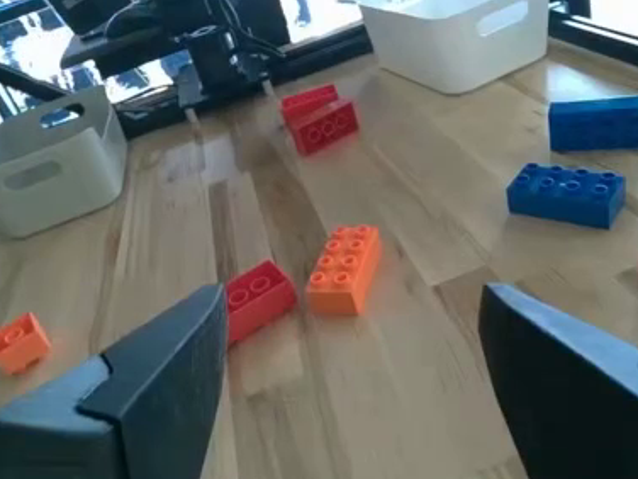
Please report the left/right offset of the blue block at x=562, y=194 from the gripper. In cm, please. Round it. Relative to the jaws, the side-to-side position of the blue block at x=562, y=194 is 15 cm right.
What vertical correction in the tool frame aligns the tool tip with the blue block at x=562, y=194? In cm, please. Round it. The up/down offset of the blue block at x=562, y=194 from the tool axis, in the gripper frame, is 5 cm down.
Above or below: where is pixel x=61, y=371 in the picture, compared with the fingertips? Pixel x=61, y=371 appears below the fingertips in the picture.
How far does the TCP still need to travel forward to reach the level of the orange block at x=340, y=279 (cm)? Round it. The along-axis distance from the fingertips to the orange block at x=340, y=279 works out to 21 cm.
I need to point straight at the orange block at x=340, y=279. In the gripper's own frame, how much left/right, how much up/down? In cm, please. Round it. Aligning the claw with the orange block at x=340, y=279 in the tool frame takes 1 cm right and 10 cm down.
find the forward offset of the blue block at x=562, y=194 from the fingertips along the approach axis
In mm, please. The approach depth from the fingertips to the blue block at x=562, y=194 is about 229 mm.
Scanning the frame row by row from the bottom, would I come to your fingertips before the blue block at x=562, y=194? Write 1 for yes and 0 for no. 1.
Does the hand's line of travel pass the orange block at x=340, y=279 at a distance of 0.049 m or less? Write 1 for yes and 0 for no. 0
